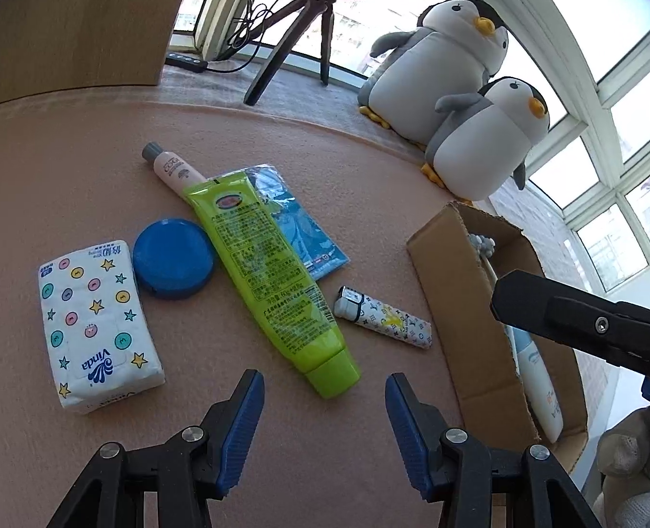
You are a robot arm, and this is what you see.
<question>The table seen at x=371, y=523 — depth?
1: 124 mm 2: 219 mm</question>
<answer>1: 124 mm</answer>
<question>For this image, determine the depth of the surface at x=291, y=332.
1: 233 mm 2: 152 mm 3: 356 mm</question>
<answer>2: 152 mm</answer>
<question>Camera-to-surface at x=433, y=235 range?
1: 239 mm 2: 112 mm</question>
<answer>1: 239 mm</answer>
<question>Are the camera and the green tube seen at x=265, y=278 more than 100 mm apart?
1: Yes 2: No</question>
<answer>1: Yes</answer>
<question>I'd like to know the distance between the table seen at x=371, y=523 and the green tube seen at x=265, y=278.
1: 305 mm 2: 575 mm 3: 162 mm</question>
<answer>3: 162 mm</answer>
<question>Report the depth value at the surface at x=427, y=234.
1: 1188 mm 2: 541 mm 3: 112 mm 4: 247 mm</question>
<answer>4: 247 mm</answer>
<question>Do you think the surface at x=122, y=139 or the surface at x=351, y=399 is closer to the camera?
1: the surface at x=351, y=399 2: the surface at x=122, y=139</question>
<answer>1: the surface at x=351, y=399</answer>
